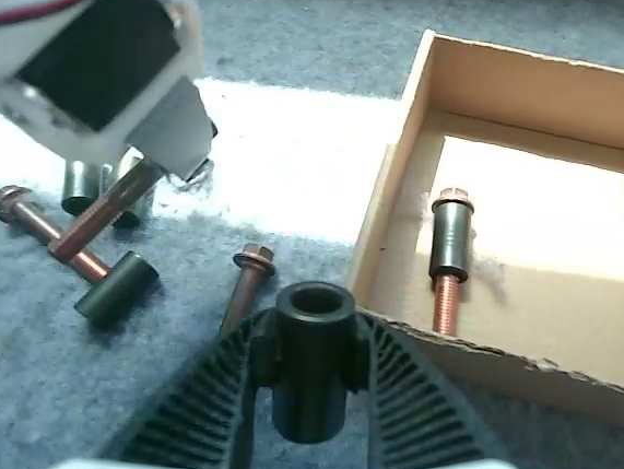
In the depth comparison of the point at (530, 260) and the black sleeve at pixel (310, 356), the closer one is the black sleeve at pixel (310, 356).
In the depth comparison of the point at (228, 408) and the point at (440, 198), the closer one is the point at (228, 408).
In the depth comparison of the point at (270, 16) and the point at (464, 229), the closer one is the point at (464, 229).
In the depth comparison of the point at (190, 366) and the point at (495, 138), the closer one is the point at (190, 366).
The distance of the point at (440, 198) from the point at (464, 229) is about 1.9 cm.
